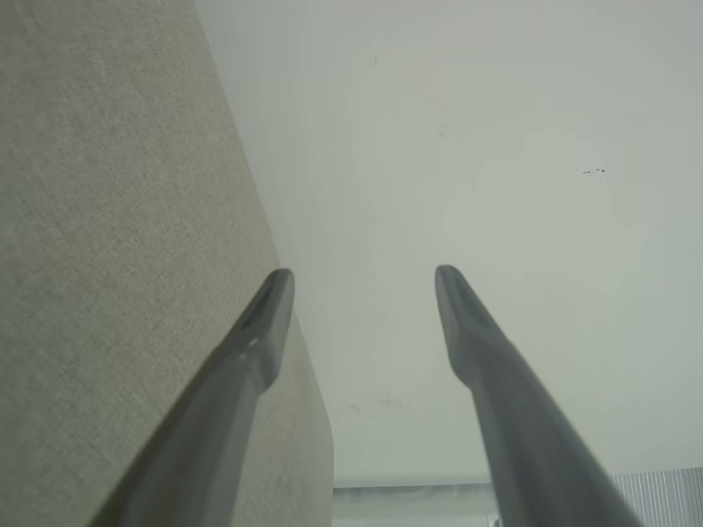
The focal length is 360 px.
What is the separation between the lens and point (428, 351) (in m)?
0.83

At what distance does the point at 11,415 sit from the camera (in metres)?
0.14

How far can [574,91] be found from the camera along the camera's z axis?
494 millimetres

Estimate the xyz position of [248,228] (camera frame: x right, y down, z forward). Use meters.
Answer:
(-0.101, -0.035, 0.362)

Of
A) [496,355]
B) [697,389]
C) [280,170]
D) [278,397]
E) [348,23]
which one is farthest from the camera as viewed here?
[697,389]

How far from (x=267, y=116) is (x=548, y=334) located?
0.73 m

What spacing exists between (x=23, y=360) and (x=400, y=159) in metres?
0.51

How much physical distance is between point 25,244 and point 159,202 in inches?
3.45

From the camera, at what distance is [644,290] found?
696 mm

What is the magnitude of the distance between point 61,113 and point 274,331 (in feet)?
0.54

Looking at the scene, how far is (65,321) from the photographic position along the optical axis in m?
0.17

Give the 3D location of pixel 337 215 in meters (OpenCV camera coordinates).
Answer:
(-0.025, -0.084, 0.635)

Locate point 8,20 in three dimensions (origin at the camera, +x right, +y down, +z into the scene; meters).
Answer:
(-0.142, -0.101, 0.147)

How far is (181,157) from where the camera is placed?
261mm

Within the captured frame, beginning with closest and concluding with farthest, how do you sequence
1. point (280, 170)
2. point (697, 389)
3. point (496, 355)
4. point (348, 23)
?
point (496, 355), point (348, 23), point (280, 170), point (697, 389)

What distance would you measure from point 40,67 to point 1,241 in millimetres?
81

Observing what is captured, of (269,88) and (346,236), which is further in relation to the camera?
(346,236)

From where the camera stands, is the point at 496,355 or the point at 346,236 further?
the point at 346,236

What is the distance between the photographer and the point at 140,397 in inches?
8.03

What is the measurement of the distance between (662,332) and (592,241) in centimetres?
34.4

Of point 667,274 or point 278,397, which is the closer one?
point 278,397

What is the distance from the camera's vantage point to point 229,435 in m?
0.07

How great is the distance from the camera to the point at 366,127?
0.54 metres
